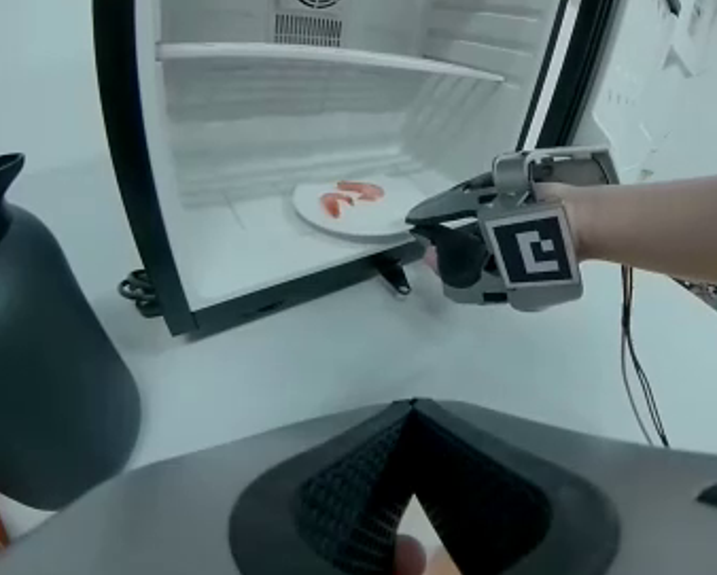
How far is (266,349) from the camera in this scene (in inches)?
11.62

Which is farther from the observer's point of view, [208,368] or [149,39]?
[208,368]

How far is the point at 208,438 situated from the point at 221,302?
0.106 m

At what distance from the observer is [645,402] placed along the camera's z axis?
0.846 ft

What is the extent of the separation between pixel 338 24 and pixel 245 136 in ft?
0.621

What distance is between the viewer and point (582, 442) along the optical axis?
0.225 feet

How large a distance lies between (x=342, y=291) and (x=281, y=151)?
0.219 metres

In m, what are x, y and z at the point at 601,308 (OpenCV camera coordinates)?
(0.324, 0.038, 0.361)

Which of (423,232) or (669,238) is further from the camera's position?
(423,232)

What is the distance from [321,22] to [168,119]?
0.218 metres

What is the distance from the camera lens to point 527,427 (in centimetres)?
8.2

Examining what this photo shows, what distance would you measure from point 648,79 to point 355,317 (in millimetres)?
684

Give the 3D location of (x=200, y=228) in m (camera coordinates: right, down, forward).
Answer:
(-0.159, -0.056, 0.306)

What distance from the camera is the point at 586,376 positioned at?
28.5 centimetres

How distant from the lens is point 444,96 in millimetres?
396

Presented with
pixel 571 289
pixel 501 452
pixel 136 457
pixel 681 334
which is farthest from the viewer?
pixel 681 334

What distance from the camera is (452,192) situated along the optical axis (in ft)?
0.881

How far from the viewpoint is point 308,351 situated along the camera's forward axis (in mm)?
299

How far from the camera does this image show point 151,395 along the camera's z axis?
249 millimetres

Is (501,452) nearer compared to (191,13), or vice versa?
(501,452)

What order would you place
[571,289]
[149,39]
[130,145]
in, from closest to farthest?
[149,39] → [130,145] → [571,289]

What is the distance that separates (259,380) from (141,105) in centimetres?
22.0

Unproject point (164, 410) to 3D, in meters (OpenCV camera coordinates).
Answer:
(-0.158, 0.102, 0.242)
